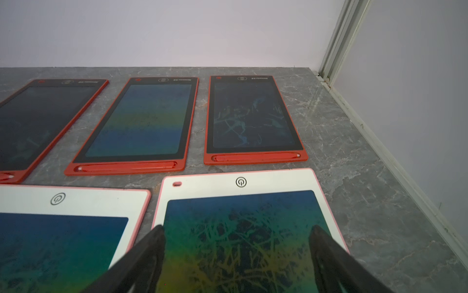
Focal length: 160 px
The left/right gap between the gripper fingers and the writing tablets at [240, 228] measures 0.2 inches right.
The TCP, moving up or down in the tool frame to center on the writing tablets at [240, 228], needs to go 2.3 inches down.
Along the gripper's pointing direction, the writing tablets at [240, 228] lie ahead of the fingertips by 2.0 inches.
